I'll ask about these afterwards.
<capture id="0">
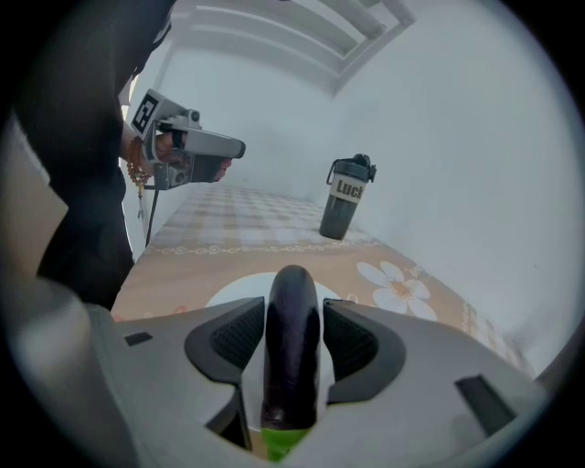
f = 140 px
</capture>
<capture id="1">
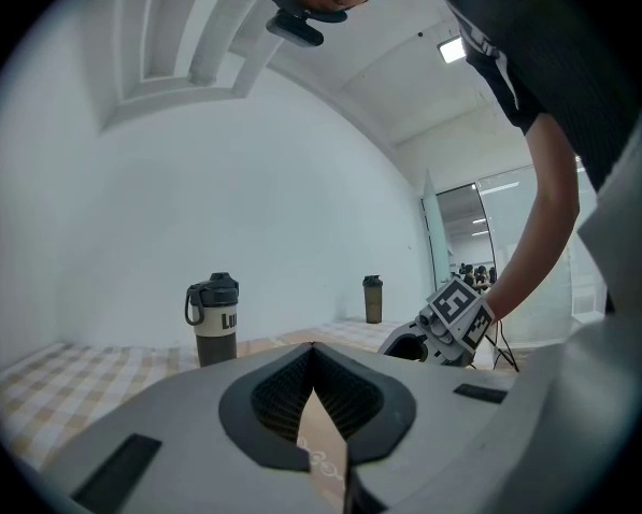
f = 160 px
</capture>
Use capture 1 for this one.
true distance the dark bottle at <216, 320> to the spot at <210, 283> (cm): 6.7
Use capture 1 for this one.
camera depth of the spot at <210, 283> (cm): 24.9
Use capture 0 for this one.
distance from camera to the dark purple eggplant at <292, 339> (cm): 8.0
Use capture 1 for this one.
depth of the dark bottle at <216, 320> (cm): 23.0
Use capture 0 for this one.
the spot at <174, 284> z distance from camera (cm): 12.5
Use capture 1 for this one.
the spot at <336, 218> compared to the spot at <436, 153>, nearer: spot at <336, 218>
